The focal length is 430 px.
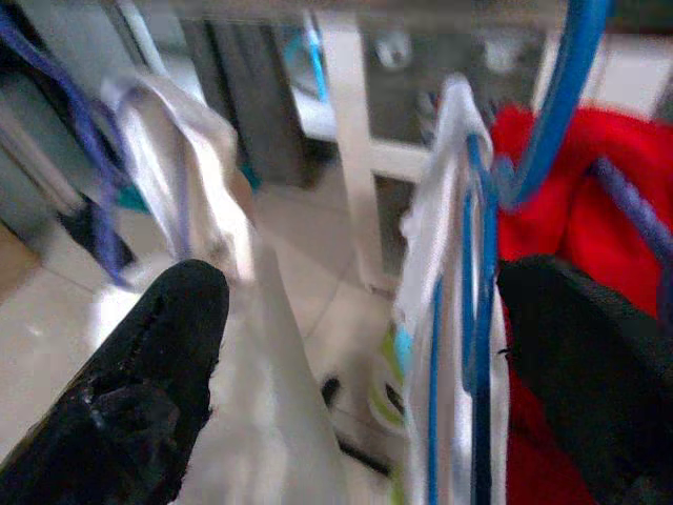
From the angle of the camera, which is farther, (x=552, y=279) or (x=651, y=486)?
(x=552, y=279)

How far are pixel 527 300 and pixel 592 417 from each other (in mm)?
27

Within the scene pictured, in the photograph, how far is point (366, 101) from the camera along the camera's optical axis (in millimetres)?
691

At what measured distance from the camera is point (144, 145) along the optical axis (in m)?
0.260

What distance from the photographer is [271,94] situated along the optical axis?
1.016 m

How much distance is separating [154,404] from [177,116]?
9.67 inches

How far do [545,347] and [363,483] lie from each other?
850 millimetres

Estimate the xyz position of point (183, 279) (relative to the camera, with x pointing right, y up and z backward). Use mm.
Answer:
(-31, -7, -86)

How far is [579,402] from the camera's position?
75 mm

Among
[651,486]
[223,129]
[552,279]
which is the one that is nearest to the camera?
[651,486]

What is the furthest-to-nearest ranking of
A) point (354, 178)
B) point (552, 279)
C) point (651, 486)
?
point (354, 178) → point (552, 279) → point (651, 486)

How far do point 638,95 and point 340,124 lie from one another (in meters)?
0.421

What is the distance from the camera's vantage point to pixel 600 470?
6.9 cm

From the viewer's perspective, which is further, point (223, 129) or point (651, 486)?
point (223, 129)

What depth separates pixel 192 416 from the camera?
0.238ft

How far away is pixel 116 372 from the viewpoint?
6.2 cm

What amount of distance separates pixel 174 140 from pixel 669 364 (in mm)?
282

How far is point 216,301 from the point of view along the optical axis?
0.314ft

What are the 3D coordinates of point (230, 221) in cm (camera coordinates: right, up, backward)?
(-7.6, 1.8, -30.1)

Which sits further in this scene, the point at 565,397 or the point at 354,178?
the point at 354,178

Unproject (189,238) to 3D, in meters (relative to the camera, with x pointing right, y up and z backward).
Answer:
(-0.100, 0.006, -0.286)

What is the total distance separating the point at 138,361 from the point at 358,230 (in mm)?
850

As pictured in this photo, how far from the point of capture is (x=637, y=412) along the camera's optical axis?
0.206 ft
